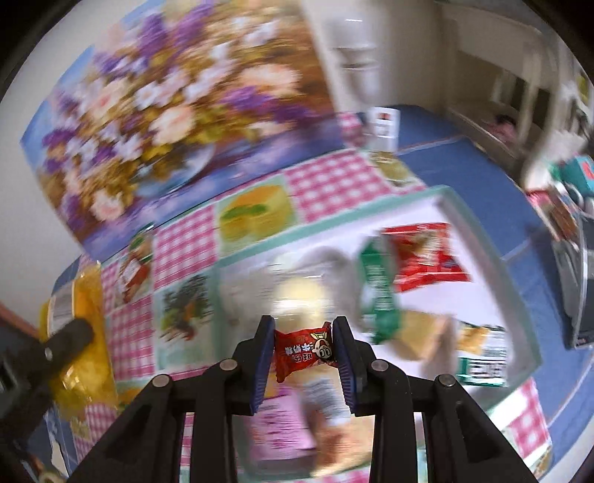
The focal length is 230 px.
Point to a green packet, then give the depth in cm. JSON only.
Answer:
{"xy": [379, 294], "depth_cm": 17.1}

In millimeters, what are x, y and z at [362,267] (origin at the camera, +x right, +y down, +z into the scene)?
(51, 5, 184)

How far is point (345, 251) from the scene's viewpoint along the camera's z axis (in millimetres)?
245

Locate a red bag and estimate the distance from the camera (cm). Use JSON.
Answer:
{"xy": [427, 256], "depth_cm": 17.6}

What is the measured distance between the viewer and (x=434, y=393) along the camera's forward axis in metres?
0.063

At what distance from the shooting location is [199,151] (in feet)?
0.983

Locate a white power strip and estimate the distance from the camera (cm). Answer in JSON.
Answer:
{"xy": [382, 125], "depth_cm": 28.2}

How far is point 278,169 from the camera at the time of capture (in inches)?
13.72

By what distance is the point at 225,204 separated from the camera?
13.40 inches

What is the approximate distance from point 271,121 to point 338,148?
11.9 cm

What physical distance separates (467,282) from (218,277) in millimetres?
273

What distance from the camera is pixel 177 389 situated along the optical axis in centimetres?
6.6

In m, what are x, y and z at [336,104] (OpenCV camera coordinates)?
(0.055, -0.243, 0.290)

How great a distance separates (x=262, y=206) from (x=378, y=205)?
161mm

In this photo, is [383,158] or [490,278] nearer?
[490,278]

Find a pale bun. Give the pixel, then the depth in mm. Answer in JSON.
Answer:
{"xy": [297, 297], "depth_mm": 181}

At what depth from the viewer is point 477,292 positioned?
182mm

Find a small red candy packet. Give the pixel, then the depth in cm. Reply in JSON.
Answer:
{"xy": [303, 351], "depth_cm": 11.1}

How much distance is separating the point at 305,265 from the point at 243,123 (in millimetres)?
233

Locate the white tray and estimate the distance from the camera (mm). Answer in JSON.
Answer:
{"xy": [465, 252], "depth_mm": 207}

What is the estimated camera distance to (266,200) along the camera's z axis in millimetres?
319

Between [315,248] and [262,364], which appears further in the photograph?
[315,248]
